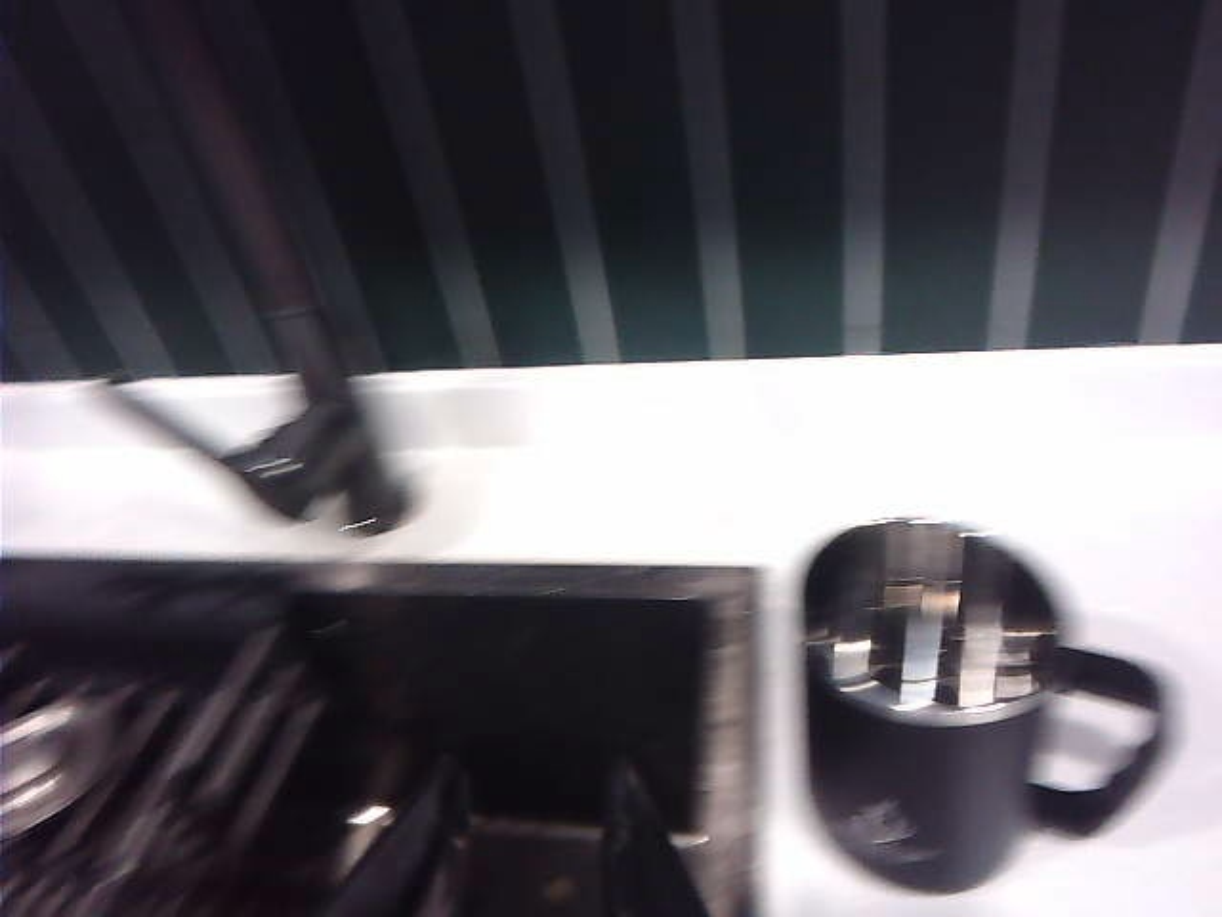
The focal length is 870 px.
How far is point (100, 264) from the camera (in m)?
0.534
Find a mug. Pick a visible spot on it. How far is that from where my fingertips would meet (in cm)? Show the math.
Where the fingertips would meet: at (540, 794), depth ≈ 9.6 cm
Mug: at (936, 654), depth ≈ 27.8 cm
Forward = object depth - fingertip depth = 27.8 - 9.6 = 18.2 cm
Right of the fingertips ≈ 10.9 cm
Down from the fingertips ≈ 2.6 cm
Total distance = √(forward² + right² + down²) = √(18.2² + 10.9² + 2.6²) = 21.4 cm
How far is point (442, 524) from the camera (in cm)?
51.2
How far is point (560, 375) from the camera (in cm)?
53.2
